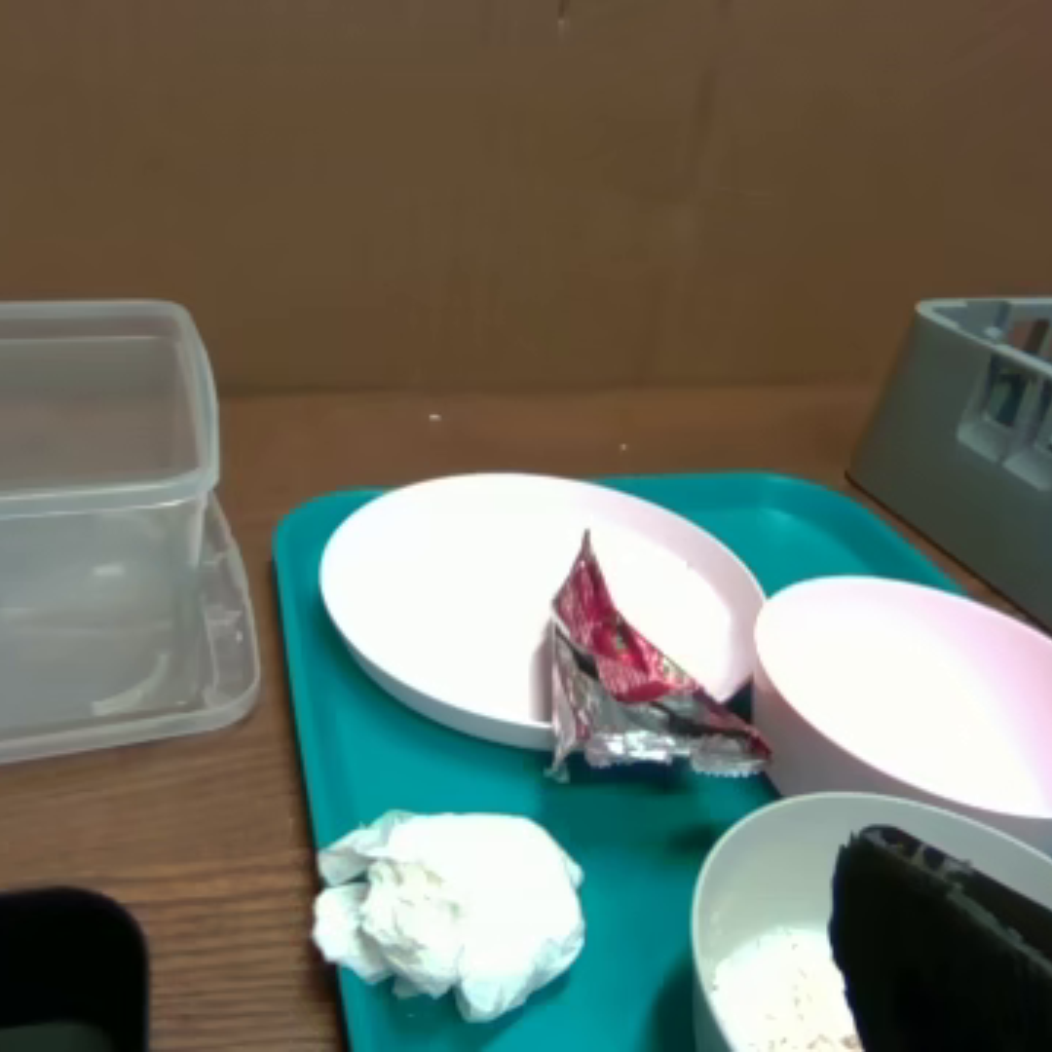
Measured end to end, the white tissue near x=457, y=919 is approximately 7 cm.
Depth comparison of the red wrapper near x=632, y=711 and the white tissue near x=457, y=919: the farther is the red wrapper.
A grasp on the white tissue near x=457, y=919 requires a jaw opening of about 5 cm.
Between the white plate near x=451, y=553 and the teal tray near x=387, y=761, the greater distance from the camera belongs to the white plate.
